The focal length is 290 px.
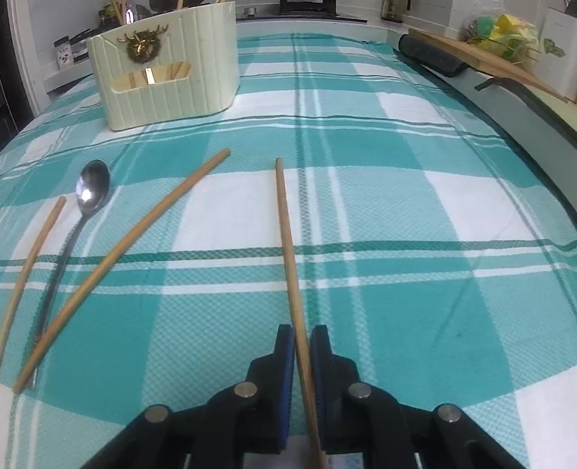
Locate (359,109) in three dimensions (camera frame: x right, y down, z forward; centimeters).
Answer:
(7.7, -14.1, 29.6)

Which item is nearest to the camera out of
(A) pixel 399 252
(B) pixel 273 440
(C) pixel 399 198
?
(B) pixel 273 440

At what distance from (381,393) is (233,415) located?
4.2 cm

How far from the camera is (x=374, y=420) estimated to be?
61 millimetres

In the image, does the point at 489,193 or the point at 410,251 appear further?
the point at 489,193

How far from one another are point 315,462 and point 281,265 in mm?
99

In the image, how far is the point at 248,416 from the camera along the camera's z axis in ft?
0.22

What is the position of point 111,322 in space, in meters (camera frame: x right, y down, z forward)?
(-0.095, 0.045, 0.128)

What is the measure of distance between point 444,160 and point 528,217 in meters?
0.09

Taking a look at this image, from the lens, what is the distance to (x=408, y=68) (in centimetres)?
47.8

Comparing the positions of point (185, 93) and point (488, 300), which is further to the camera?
point (185, 93)

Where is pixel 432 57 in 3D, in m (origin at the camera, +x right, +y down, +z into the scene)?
(0.249, -0.323, 0.400)

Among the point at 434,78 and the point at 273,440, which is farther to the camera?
the point at 434,78

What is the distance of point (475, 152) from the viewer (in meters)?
0.24

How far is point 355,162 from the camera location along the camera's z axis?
0.719ft

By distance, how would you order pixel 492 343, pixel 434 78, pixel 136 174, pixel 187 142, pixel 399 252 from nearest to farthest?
pixel 492 343 < pixel 399 252 < pixel 136 174 < pixel 187 142 < pixel 434 78

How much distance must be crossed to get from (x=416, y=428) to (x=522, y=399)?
0.296 feet

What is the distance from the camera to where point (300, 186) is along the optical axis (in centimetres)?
19.9

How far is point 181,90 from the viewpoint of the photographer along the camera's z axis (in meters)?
0.26

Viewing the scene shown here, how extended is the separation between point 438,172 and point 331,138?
0.10 meters

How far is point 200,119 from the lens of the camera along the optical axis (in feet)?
0.94

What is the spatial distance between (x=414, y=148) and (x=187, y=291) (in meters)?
0.22

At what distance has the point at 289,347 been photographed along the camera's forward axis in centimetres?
9.8
